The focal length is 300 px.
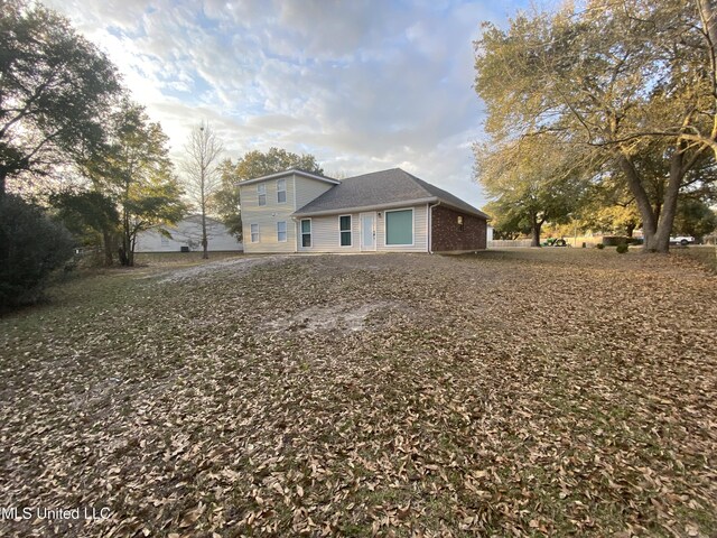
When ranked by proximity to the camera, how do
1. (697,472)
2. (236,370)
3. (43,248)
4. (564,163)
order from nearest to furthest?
(697,472), (236,370), (43,248), (564,163)

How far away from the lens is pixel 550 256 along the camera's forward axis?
1508 centimetres

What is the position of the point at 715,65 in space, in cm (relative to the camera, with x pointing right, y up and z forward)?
(728, 415, 616)

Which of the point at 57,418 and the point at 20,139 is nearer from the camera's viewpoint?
the point at 57,418

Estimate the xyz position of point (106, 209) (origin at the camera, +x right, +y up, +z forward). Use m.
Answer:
(-10.77, 2.57, 12.93)

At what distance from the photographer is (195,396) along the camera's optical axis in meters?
3.22

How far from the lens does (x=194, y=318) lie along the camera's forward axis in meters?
5.52

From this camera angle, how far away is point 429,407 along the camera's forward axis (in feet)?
9.41

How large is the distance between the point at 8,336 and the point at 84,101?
1047cm

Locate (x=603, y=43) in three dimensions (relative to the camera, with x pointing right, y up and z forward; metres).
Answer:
(6.37, 5.88, 7.86)

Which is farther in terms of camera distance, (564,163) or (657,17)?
(564,163)

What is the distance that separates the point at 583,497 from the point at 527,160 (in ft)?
38.9

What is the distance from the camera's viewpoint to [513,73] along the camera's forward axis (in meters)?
9.73

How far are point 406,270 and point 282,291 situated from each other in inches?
136

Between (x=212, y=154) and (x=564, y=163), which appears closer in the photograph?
(x=564, y=163)

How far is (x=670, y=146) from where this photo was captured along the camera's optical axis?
477 inches

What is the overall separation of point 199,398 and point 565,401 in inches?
144

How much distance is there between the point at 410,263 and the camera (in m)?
9.51

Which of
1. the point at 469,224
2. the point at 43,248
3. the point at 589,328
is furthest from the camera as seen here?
the point at 469,224

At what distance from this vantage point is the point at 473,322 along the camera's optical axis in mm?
4805

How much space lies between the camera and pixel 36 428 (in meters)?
2.82

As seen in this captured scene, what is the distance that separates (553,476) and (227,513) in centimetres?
220

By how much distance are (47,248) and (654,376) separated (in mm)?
11027
